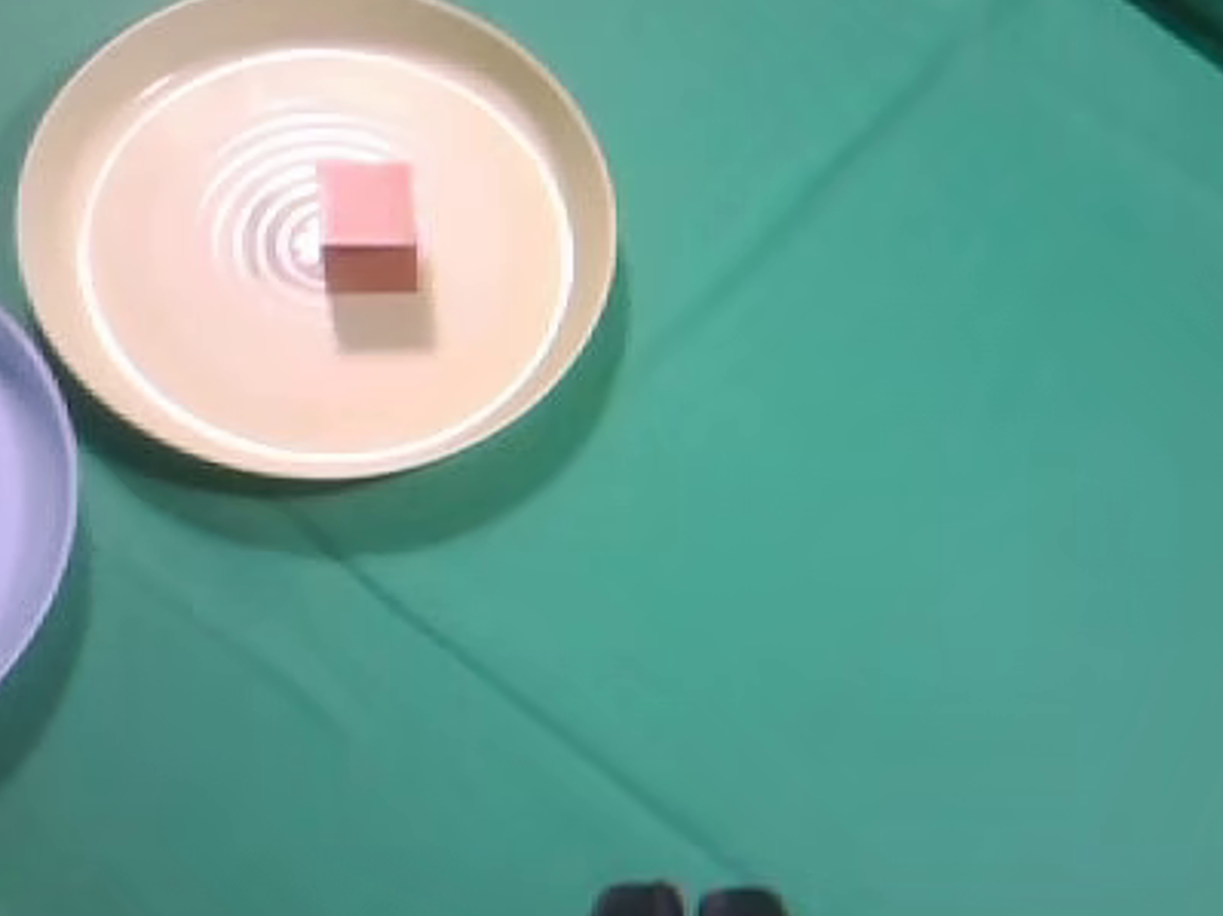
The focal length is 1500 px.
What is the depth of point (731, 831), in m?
0.451
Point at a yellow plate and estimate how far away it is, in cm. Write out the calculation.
Location: (170, 255)
Edges: (16, 228), (614, 228)
Apparent size = 614 - 16 = 598 px
Actual size ≈ 18.7 cm
Depth = focal length · actual size / apparent size = 1500 · 18.7 / 598 = 46.9 cm
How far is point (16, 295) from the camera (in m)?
0.484
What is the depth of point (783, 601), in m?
0.480
